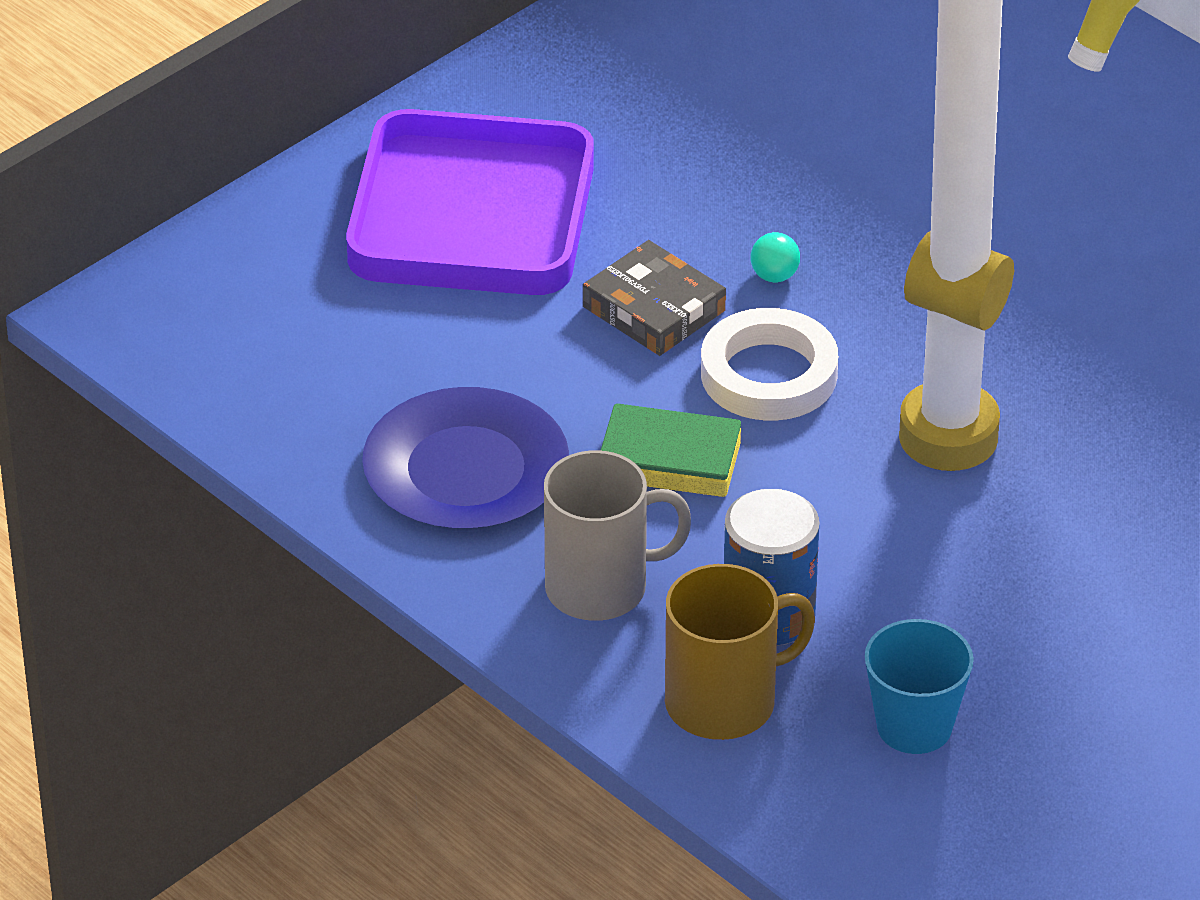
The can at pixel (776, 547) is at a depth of 12 feet.
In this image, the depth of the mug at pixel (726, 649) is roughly 12 feet.
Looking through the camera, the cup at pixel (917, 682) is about 12 feet away.
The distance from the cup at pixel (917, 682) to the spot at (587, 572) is 1 foot.
